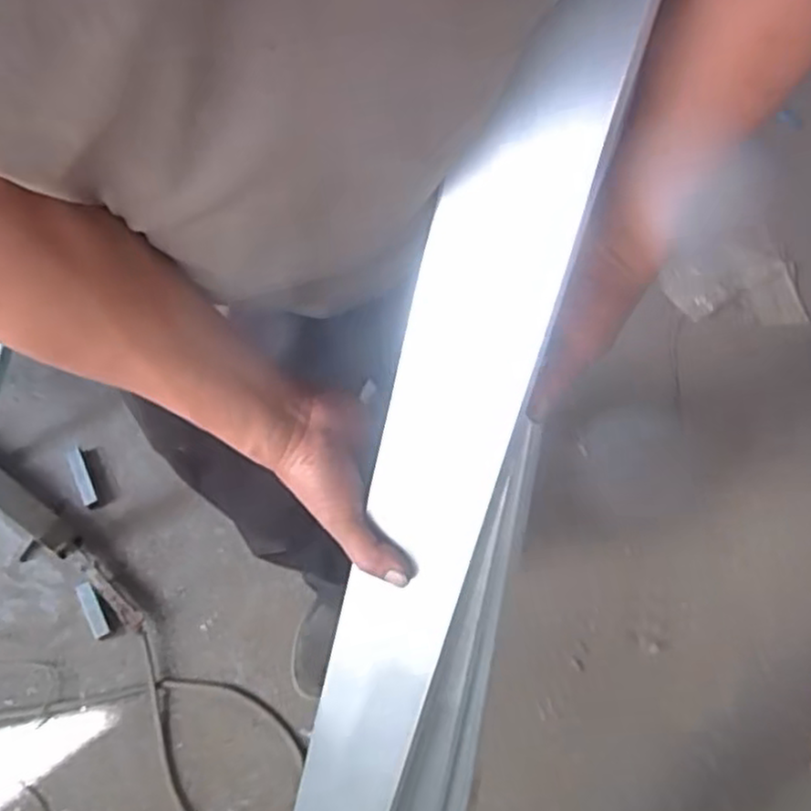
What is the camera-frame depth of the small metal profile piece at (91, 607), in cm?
124.0
